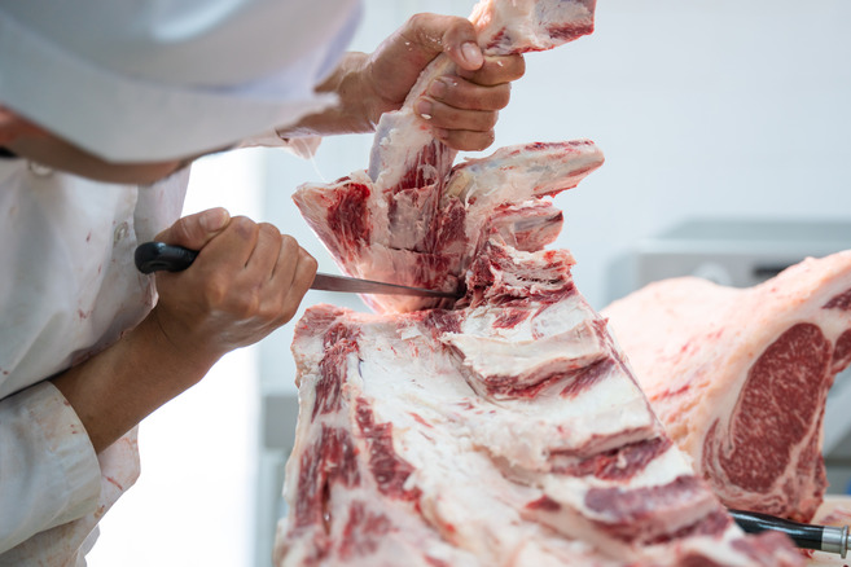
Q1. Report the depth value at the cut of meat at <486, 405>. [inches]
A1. 34.9

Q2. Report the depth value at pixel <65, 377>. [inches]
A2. 37.4

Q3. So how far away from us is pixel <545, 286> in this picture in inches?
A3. 39.6

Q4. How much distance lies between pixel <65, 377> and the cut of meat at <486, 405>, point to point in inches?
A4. 13.5

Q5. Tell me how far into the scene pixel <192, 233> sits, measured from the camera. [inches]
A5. 35.8

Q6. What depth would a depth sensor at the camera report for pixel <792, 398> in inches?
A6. 44.2

